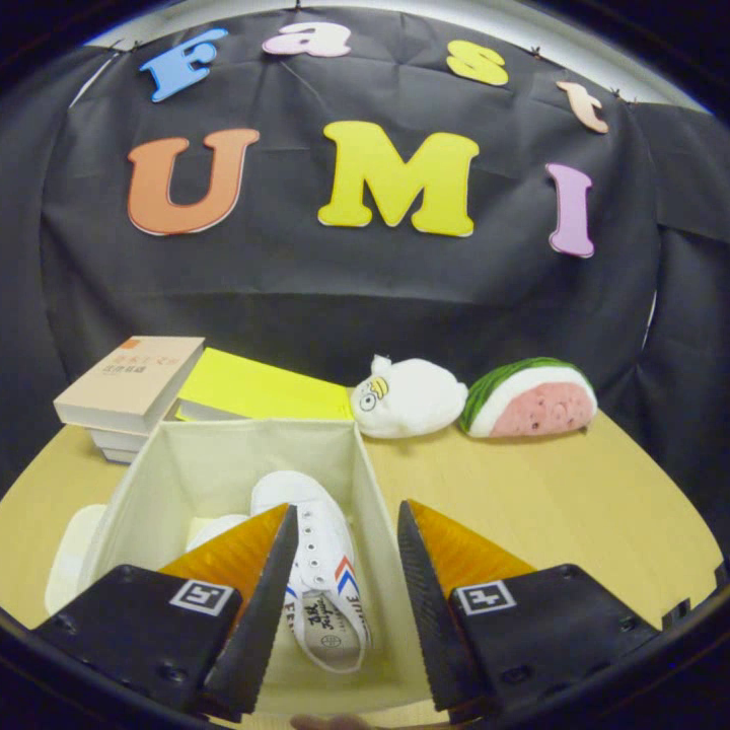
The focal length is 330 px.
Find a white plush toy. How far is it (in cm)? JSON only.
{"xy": [408, 402], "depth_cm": 47.6}
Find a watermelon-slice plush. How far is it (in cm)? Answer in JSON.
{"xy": [533, 396], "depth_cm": 48.0}
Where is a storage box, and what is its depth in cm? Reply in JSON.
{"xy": [201, 464], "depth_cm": 28.5}
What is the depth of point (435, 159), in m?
0.550
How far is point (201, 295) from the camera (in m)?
0.644
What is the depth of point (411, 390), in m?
0.480
